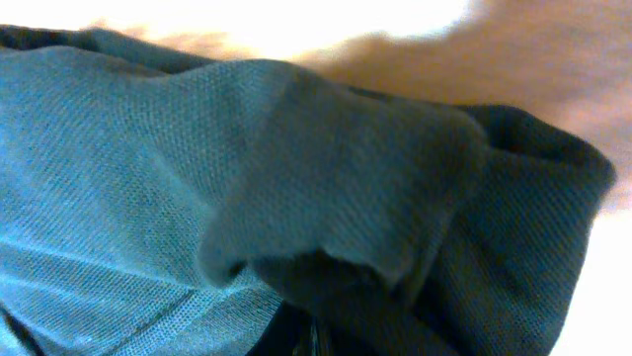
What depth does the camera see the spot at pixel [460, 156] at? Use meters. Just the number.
0.080
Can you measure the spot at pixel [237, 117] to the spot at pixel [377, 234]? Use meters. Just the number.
0.050
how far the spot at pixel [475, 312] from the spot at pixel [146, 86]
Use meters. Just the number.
0.114
